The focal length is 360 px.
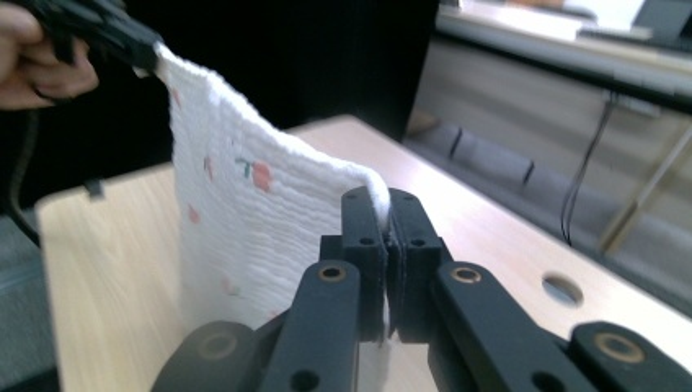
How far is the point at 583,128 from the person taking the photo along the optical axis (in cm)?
131.8

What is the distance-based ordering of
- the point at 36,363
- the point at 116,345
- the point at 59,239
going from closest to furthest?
the point at 116,345 → the point at 59,239 → the point at 36,363

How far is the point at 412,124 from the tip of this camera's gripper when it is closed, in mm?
2163

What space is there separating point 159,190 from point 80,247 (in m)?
0.140

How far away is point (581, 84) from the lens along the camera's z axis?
1168 millimetres

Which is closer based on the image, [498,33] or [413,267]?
[413,267]

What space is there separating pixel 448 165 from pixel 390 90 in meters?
0.714

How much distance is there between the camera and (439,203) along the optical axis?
583 mm

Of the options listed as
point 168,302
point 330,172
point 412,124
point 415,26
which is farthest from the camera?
point 412,124

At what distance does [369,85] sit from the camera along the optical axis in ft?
4.221

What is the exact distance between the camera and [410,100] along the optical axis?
5.025 feet

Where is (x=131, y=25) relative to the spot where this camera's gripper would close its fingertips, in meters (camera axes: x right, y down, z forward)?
(-0.167, -0.136, 0.149)

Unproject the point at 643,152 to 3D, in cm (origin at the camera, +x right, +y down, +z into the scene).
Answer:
(102.9, -15.2, 120.7)

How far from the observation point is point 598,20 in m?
1.418

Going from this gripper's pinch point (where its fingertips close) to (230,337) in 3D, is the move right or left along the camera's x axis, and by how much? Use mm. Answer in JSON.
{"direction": "left", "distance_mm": 27}

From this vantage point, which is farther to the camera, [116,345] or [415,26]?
[415,26]

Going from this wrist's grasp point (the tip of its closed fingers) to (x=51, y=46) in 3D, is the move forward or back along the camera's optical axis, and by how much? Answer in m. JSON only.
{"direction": "forward", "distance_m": 0.139}

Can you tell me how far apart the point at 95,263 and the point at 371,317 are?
0.484 metres

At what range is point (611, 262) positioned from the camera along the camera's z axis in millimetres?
1390

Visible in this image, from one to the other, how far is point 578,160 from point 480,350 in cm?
161.3

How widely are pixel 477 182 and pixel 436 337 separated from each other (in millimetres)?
1883

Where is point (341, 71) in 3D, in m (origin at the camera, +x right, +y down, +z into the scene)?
(-0.009, -0.421, 1.183)

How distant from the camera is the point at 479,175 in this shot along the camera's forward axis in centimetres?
188.8

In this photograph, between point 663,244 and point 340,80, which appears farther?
point 663,244

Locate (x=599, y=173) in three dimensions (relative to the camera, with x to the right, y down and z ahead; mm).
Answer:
(977, -88, 1344)

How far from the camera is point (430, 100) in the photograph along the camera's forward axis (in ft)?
6.018

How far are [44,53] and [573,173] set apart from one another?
162.7 centimetres
